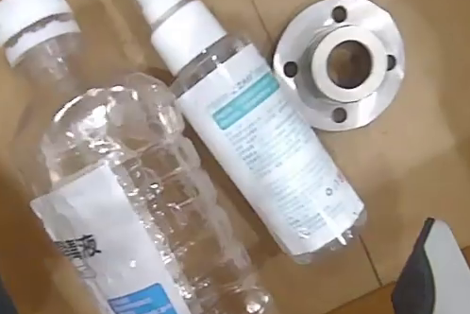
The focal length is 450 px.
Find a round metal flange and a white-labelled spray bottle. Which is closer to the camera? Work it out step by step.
Round metal flange: pixel (338, 64), depth: about 19.7 cm
White-labelled spray bottle: pixel (249, 122), depth: about 17.5 cm
Depths: 17.5 < 19.7
Closer: white-labelled spray bottle
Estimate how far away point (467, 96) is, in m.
0.201
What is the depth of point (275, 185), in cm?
18.0
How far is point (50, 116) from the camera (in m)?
0.147
